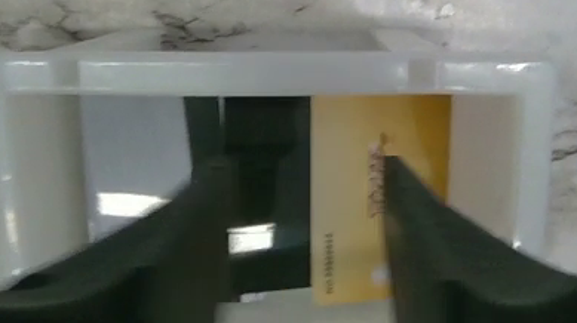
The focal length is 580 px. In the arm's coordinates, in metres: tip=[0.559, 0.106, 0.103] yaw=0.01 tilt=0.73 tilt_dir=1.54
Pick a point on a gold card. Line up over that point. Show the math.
Gold card: pixel (353, 129)
Going straight down, the gripper lands at: (309, 122)
Error right in the image ≈ 0.016 m
Error up in the image ≈ -0.004 m
Image right, in the arm's axes = (cos(yaw), sin(yaw)) = (cos(0.01), sin(0.01)) = (1.000, 0.010)
Image up, in the arm's axes = (-sin(yaw), cos(yaw)) = (-0.010, 1.000)
Move = error right × image right + error up × image up = 0.016 × (1.000, 0.010) + (-0.004) × (-0.010, 1.000) = (0.016, -0.004) m
Target = tip + move = (0.559, 0.106) + (0.016, -0.004) = (0.575, 0.102) m
Distance to move = √(0.016² + (-0.004)²) = 0.016 m
Lined up before the move (within 0.02 m)? 0.016 < 0.02, so yes
